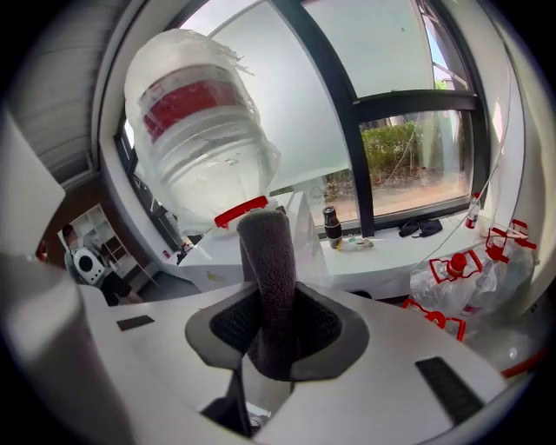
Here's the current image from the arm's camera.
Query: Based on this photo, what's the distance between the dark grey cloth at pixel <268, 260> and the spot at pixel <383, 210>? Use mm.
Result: I get 954 mm.
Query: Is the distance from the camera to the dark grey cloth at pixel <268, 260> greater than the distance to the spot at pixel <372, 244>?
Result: no
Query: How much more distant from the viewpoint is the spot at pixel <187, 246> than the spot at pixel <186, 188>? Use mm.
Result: Looks like 1063 mm.
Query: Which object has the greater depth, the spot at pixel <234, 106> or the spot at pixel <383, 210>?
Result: Probably the spot at pixel <383, 210>.
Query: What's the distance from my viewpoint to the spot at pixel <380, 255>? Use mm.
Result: 569 mm, roughly.
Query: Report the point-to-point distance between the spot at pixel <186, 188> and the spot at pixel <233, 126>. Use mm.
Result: About 130 mm.
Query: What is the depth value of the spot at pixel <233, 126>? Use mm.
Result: Depth: 182 mm.
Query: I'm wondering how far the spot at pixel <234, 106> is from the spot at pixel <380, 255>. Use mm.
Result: About 811 mm, straight-line.
